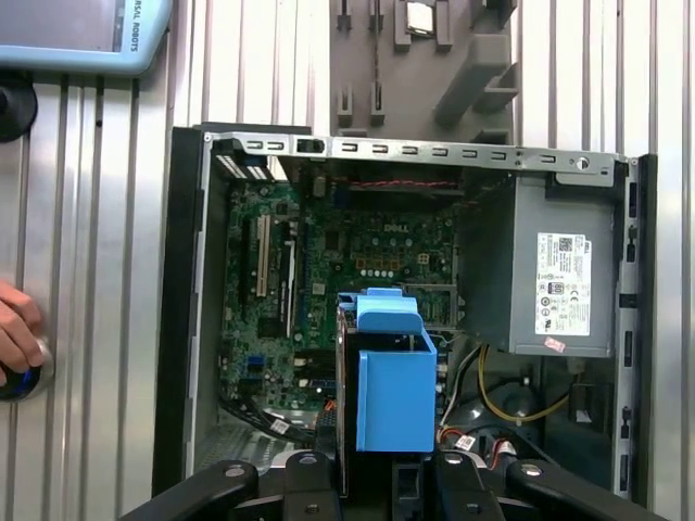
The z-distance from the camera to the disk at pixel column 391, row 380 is 11.0 centimetres.
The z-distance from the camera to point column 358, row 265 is 46.0 centimetres.
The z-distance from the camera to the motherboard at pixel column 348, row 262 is 46.7 centimetres.
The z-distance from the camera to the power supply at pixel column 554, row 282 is 32.8 centimetres.
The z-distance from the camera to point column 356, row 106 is 48.1 centimetres.
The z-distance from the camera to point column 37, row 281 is 47.8 centimetres.
